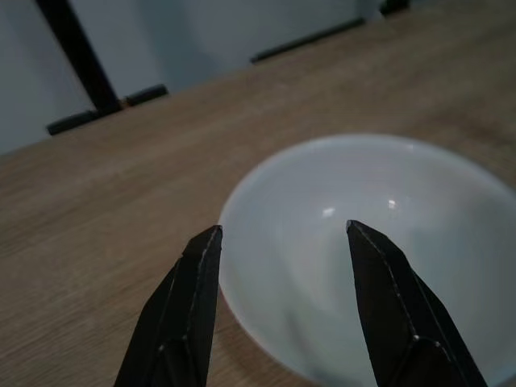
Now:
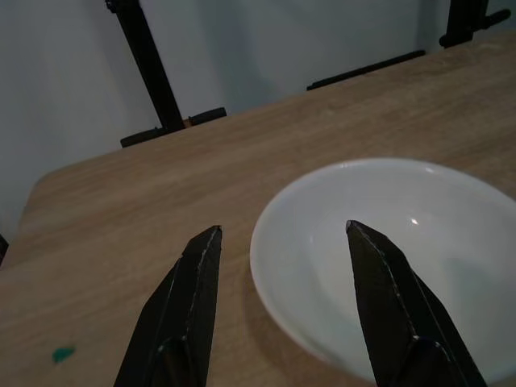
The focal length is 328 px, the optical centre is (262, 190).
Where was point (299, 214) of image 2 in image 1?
[266, 205]
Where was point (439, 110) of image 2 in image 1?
[393, 78]
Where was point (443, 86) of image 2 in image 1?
[395, 54]
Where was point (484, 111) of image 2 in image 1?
[437, 78]
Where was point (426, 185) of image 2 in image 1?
[398, 162]
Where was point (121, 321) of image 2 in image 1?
[64, 352]
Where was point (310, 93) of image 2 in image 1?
[257, 65]
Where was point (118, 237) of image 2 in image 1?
[52, 247]
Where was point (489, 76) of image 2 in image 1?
[437, 43]
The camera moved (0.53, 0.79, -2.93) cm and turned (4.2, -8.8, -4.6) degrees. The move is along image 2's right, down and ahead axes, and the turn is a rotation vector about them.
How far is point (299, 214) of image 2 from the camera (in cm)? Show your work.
In image 1: (266, 205)
Lens distortion: small
With the camera's turn undone = (266, 205) rotated by (-4.2, 8.8, 4.6) degrees = (315, 232)
Shift in y = 232 - 214 = 18 px
Pixels from centre = 232 - 190 = 42 px
Depth = (focal length · move down - pixels from centre · move ahead) / shift = (328 · 0.79 - 42 · (-2.93)) / 18 = (259.12 - (-123.06)) / 18 = 382.18 / 18 = 21.2 cm
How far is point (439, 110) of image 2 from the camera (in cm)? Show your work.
In image 1: (393, 78)
Lens distortion: small
With the camera's turn undone = (393, 78) rotated by (-4.2, 8.8, 4.6) degrees = (460, 110)
Shift in x = 460 - 439 = 21 px
Pixels from centre = 460 - 262 = 198 px
Depth = (focal length · move right - pixels from centre · move ahead) / shift = (328 · 0.53 - 198 · (-2.93)) / 21 = (173.84 - (-580.14)) / 21 = 753.98 / 21 = 35.9 cm
